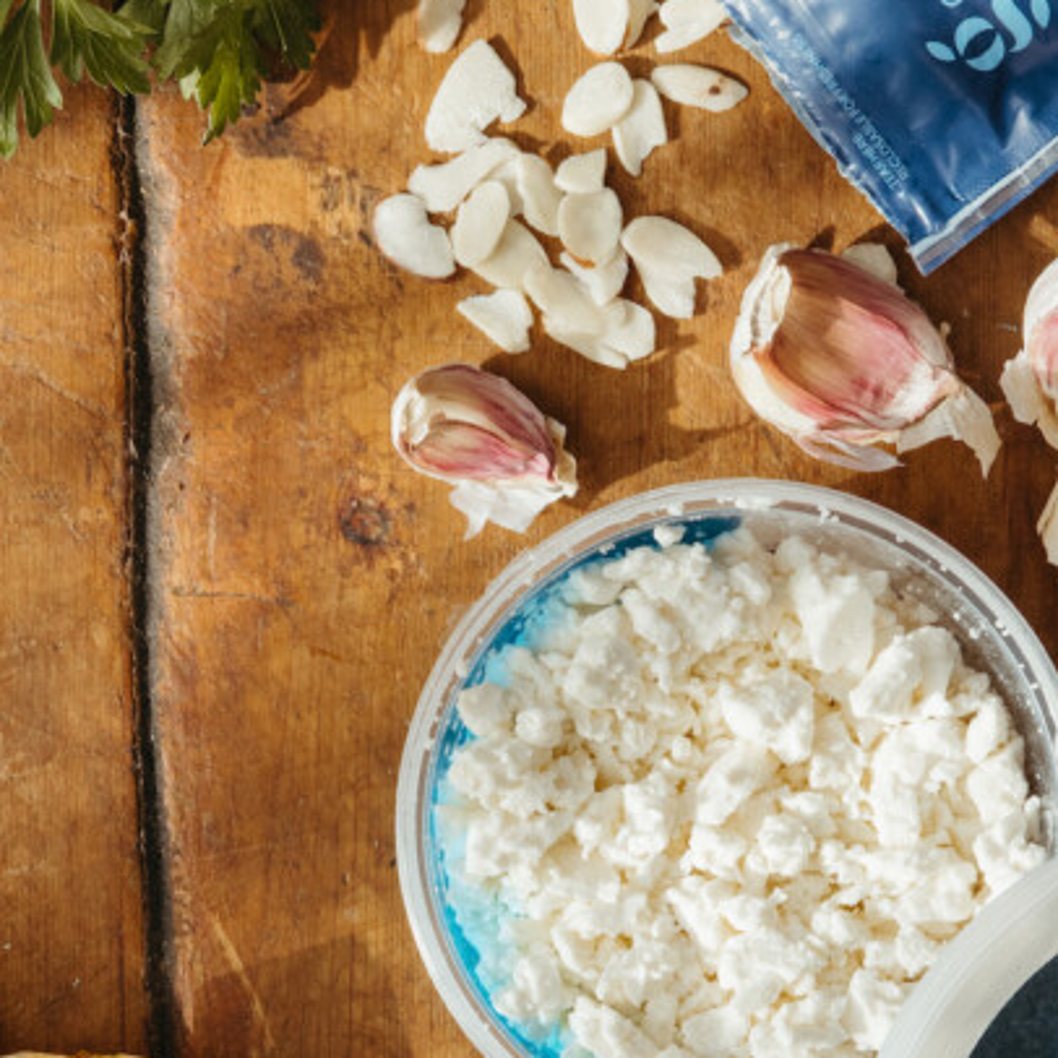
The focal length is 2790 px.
**Question:** Please report the distance between the lens and the spot at pixel [694, 751].
**Answer:** 0.446m

**Question:** Under 1.1m from the camera, the garlic clove near [850, 366]?
**Answer:** Yep

**Question:** does the plastic tub of feta near [720, 811] sit further than 0.22m away from the lens
**Answer:** Yep

